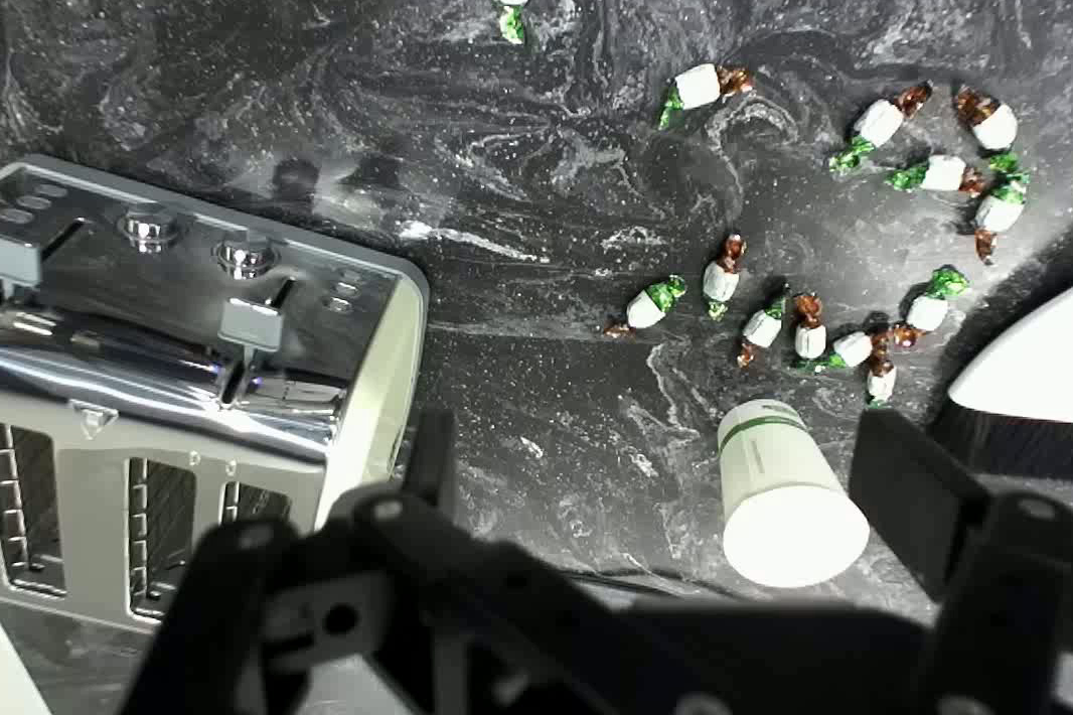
- Teleop here, how wide is the white paper cup located at column 768, row 473 so I can set the jaws?
- around 8.2 cm
- How long is the white paper cup located at column 768, row 473 physically?
- around 12.5 cm
